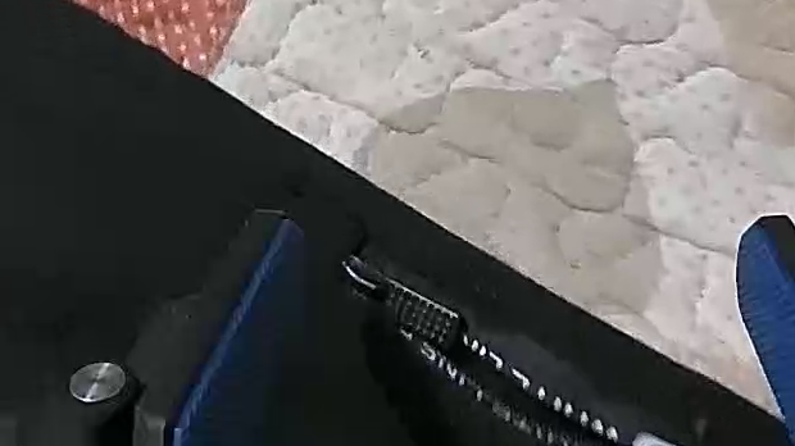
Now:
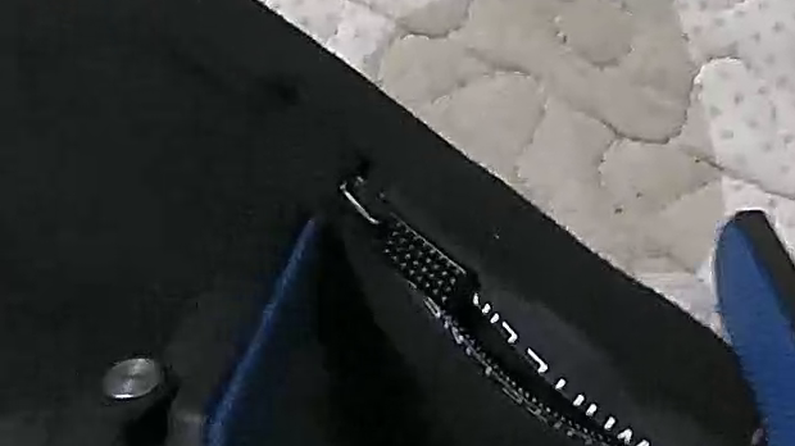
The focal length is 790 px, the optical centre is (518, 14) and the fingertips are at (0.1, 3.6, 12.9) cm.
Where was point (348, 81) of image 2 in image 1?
[333, 169]
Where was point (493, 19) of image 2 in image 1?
[461, 115]
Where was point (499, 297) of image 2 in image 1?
[490, 338]
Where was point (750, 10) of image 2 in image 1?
[681, 95]
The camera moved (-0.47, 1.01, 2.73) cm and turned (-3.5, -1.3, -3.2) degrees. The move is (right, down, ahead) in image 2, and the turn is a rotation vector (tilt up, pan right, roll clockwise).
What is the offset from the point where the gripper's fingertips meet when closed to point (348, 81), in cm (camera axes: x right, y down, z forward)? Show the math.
Same point in image 1: (333, 169)
Lens distortion: too large to triangulate
Estimated depth ~ 13.7 cm
Right of the camera = (x - centre x) * depth / focal length = (348 - 518) * 13.7 / 790 = -2.9 cm
Down from the camera = (y - centre y) * depth / focal length = (81 - 14) * 13.7 / 790 = 1.2 cm
From the fingertips = (right, down, depth) - fingertips = (-2.9, 1.2, 13.7) - (0.1, 3.6, 12.9) = (-3.0, -2.4, 0.8) cm
Would the fingertips close on that exact spot? no
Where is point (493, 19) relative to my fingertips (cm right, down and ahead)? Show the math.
Same point in image 1: (461, 115)
Lens distortion: small
With the camera's turn undone = (461, 115) rotated by (3.5, 1.3, 3.2) degrees = (475, 63)
Parallax in y = 63 - 19 = 44 px
Pixels from centre = 63 - 14 = 49 px
Depth = (focal length * move down - pixels from centre * move ahead) / parallax = (790 * 1.01 - 49 * 2.73) / 44 = (797.9 - 133.77) / 44 = 664.13 / 44 = 15.1 cm
Right of the camera = (x - centre x) * depth / focal length = (493 - 518) * 15.1 / 790 = -0.5 cm
Down from the camera = (y - centre y) * depth / focal length = (19 - 14) * 15.1 / 790 = 0.1 cm
From the fingertips = (right, down, depth) - fingertips = (-0.5, 0.1, 15.1) - (0.1, 3.6, 12.9) = (-0.6, -3.5, 2.2) cm
Would the fingertips close on that exact spot? no
